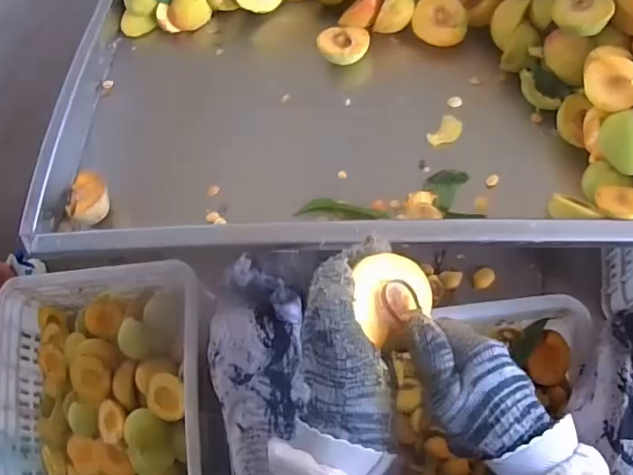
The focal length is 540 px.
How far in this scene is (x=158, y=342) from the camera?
68.3 centimetres

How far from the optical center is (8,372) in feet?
2.515

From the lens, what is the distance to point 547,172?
524mm

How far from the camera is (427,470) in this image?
61.4cm

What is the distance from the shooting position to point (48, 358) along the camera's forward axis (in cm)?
79.1

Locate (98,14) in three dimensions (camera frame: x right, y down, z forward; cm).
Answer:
(-32.8, -31.0, 68.4)

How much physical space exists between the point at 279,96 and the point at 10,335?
59.1cm

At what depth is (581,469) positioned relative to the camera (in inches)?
11.09

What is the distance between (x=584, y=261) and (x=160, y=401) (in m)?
0.717

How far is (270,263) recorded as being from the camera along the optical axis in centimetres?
65.2

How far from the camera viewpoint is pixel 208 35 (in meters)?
0.687

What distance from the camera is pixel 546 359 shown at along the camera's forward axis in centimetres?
61.0

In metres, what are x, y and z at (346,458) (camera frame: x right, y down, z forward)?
(0.014, 0.140, 0.327)

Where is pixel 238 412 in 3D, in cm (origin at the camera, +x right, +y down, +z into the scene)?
(-8.0, 16.0, 49.2)
